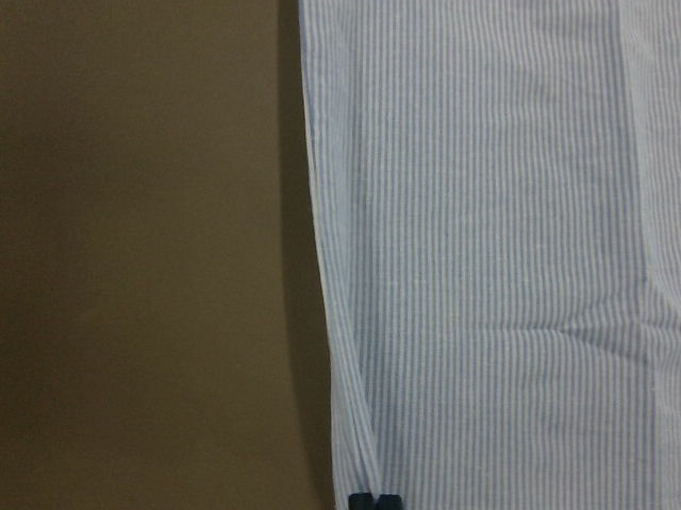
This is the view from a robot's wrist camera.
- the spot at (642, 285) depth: 0.18m
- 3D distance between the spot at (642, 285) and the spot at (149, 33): 0.21m
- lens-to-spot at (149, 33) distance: 0.18m
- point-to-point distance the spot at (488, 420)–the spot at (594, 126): 0.12m
